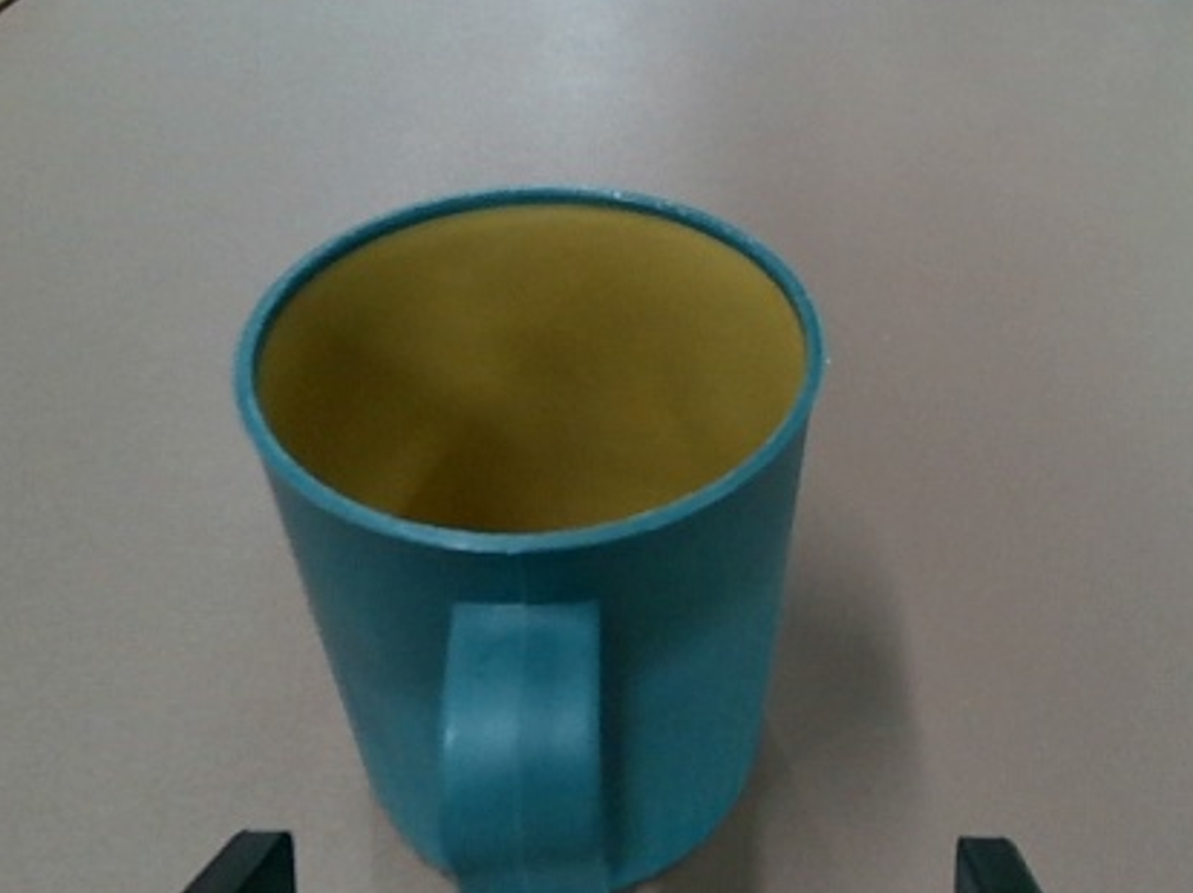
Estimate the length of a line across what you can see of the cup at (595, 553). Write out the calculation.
Actual size: about 11.3 cm
Edge pixels: (468, 196), (698, 843)
Apparent size = sqrt((698 - 468)^2 + (843 - 196)^2) = 687 px
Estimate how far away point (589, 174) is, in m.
0.379
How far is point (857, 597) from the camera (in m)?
0.242
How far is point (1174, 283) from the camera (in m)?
0.343
